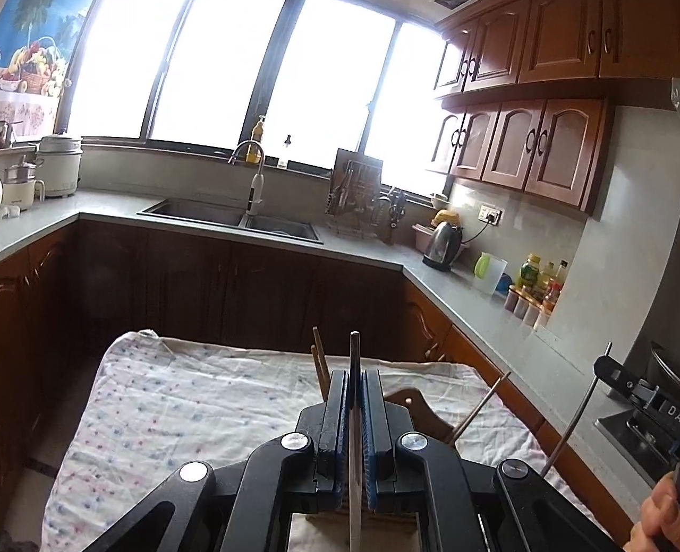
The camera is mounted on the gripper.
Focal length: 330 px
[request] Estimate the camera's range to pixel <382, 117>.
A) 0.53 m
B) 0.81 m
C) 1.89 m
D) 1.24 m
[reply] C) 1.89 m
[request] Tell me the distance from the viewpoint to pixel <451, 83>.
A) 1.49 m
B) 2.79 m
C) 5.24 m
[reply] A) 1.49 m
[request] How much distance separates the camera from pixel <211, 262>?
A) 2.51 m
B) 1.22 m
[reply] B) 1.22 m
